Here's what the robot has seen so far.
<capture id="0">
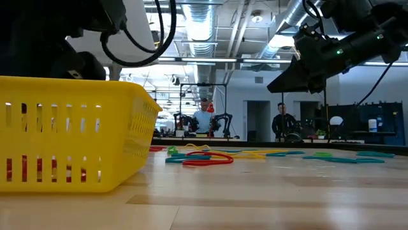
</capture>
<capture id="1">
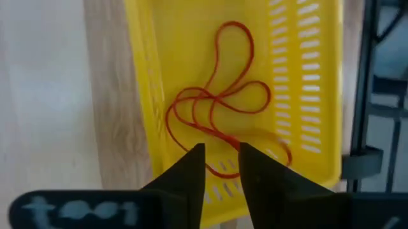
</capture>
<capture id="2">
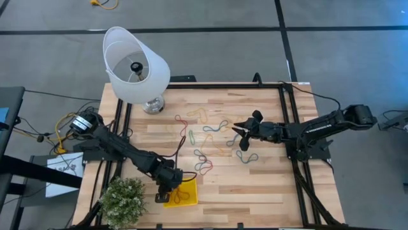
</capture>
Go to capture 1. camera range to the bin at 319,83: 13 cm
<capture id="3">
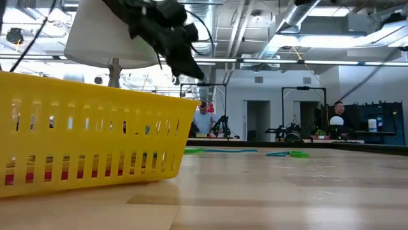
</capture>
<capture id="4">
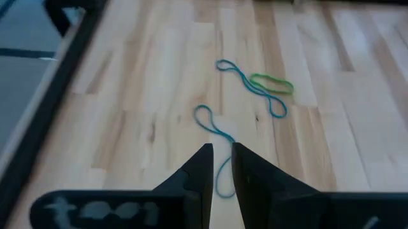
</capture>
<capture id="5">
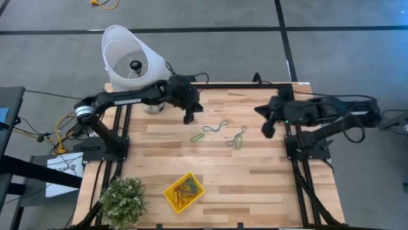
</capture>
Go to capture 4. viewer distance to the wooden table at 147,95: 33 cm
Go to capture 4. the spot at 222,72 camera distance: 36 cm
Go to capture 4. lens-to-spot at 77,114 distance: 31 cm
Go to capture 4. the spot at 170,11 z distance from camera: 43 cm
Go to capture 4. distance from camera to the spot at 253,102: 33 cm
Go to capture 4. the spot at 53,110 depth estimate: 30 cm
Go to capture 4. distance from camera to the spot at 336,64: 38 cm
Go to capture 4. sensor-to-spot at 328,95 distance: 34 cm
